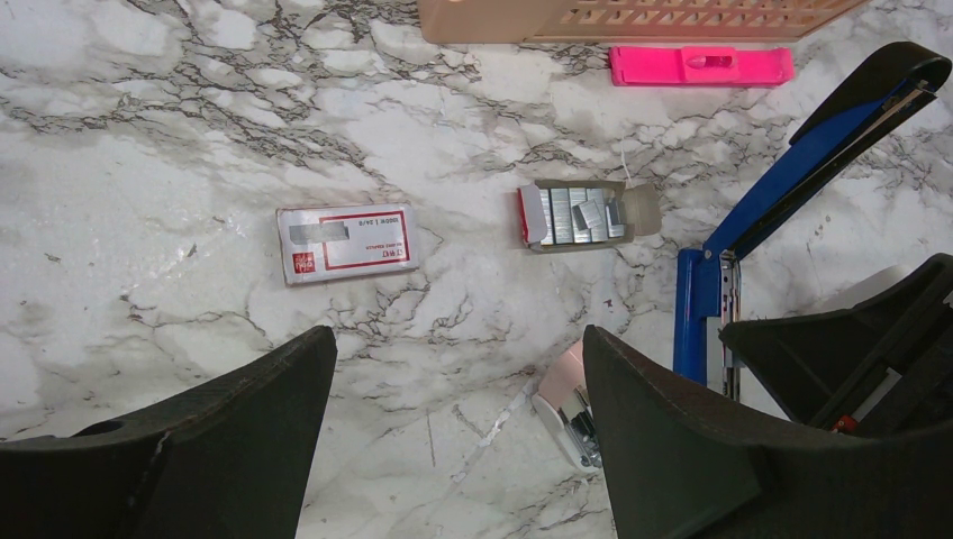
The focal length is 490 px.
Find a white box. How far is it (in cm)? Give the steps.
Position in the image: (343, 241)
Edge pixels: (281, 248), (414, 230)
Size in pixels = √((414 - 281)² + (248 - 230)²) = 134 px
Real size ≈ 6.6 cm
Depth = focal length · real size / size in pixels = 490 · 6.6 / 134 = 24.1 cm
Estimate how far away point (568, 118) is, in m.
0.316
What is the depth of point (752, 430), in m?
0.070
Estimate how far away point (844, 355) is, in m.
0.234
